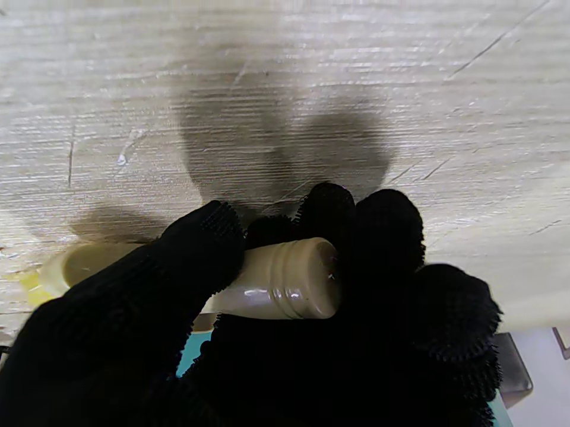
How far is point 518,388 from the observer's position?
485 millimetres

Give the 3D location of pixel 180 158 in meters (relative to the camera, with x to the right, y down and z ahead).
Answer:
(-0.027, -0.014, 0.083)

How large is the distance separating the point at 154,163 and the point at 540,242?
7.57 inches

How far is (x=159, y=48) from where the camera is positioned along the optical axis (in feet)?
0.186

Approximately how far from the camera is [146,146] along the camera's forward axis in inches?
3.05

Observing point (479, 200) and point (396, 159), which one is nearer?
point (396, 159)

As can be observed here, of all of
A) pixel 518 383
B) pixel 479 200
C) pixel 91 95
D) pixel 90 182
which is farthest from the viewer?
pixel 518 383

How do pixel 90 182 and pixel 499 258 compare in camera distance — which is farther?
pixel 499 258

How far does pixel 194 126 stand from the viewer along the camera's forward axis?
0.074m

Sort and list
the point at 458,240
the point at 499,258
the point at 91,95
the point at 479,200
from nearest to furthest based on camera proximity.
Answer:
the point at 91,95
the point at 479,200
the point at 458,240
the point at 499,258

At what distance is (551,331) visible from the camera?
0.530 meters

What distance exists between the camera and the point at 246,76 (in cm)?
6.4

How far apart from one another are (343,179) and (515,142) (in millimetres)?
48

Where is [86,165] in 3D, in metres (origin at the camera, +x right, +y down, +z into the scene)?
(-0.050, -0.012, 0.080)

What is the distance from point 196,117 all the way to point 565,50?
7.7 centimetres

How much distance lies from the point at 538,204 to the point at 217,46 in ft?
0.448

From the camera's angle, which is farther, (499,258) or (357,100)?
(499,258)

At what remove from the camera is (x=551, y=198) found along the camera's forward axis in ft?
0.425

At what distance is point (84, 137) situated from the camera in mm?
72

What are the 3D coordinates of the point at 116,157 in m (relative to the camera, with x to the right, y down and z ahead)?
(-0.042, -0.014, 0.079)

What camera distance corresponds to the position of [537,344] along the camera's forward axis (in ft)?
1.729

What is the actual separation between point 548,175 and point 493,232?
46 mm
